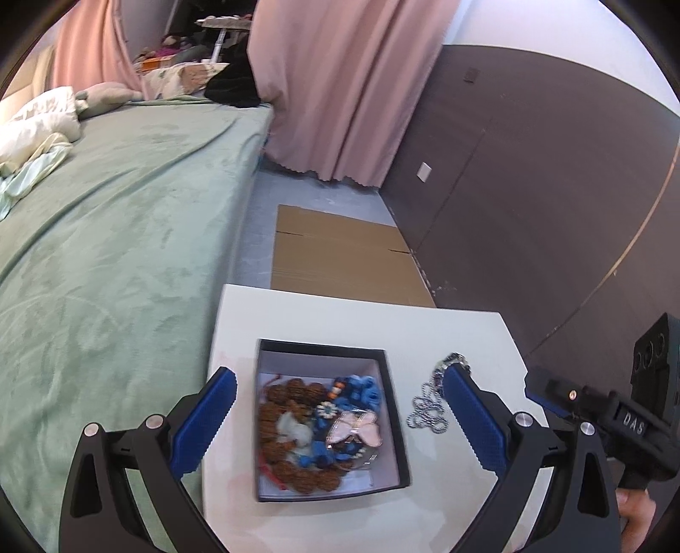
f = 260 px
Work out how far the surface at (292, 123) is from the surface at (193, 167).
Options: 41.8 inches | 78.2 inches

41.8 inches

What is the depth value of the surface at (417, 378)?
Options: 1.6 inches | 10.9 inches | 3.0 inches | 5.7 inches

10.9 inches

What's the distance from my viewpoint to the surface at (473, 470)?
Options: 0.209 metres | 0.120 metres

0.209 metres

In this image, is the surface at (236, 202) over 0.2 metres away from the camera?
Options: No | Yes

Yes

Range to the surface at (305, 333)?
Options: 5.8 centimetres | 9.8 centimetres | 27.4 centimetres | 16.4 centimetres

27.4 centimetres

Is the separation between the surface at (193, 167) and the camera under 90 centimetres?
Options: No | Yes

Yes

